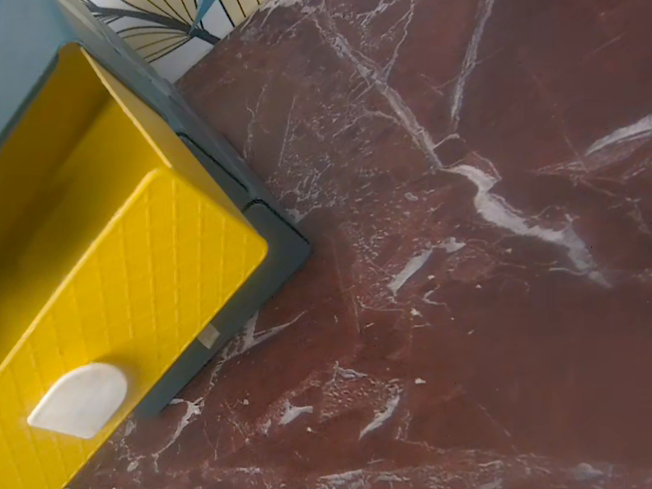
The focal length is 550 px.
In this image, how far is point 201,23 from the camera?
0.627m

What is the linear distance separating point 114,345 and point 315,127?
0.961 feet

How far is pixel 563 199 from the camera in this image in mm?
351

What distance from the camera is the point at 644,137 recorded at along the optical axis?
13.56 inches

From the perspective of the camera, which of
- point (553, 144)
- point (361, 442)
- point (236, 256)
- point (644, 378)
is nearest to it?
point (236, 256)

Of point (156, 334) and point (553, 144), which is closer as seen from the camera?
point (156, 334)

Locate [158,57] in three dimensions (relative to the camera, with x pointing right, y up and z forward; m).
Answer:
(-0.198, 0.204, 0.642)

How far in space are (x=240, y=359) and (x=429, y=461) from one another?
155mm

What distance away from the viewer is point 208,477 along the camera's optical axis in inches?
15.11

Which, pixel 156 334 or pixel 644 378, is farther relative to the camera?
pixel 644 378

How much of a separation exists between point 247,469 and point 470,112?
0.865 feet

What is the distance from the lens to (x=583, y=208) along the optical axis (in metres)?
0.343

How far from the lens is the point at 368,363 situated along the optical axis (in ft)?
1.194

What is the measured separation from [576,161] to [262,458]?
24.6 centimetres

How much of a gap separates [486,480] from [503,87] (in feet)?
0.738

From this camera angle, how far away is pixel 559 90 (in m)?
0.380

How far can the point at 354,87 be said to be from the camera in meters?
0.472

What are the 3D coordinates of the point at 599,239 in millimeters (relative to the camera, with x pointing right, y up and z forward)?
(131, 0, 332)

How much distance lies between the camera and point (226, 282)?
235 mm

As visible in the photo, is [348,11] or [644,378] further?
[348,11]

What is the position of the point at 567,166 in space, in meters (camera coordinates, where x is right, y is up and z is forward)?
(0.124, 0.037, 0.357)

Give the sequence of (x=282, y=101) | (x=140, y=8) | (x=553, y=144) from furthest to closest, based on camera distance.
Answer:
(x=140, y=8) > (x=282, y=101) > (x=553, y=144)

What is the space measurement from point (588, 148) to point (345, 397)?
7.26 inches
